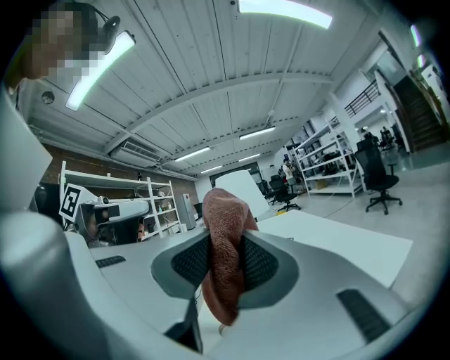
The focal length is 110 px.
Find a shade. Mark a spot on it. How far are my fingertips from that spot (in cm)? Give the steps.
Where the fingertips would meet: pixel (219, 227), depth ≈ 10.7 cm
Shade: pixel (242, 188), depth ≈ 38.3 cm
Ahead = object depth - fingertip depth = 38.3 - 10.7 = 27.6 cm
Right of the fingertips ≈ 6.5 cm
Down from the fingertips ≈ -1.6 cm
Total distance = √(ahead² + right² + down²) = √(27.6² + 6.5² + (-1.6)²) = 28.4 cm
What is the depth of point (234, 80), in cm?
146.6
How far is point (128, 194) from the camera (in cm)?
229.1
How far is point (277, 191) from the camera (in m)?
2.85
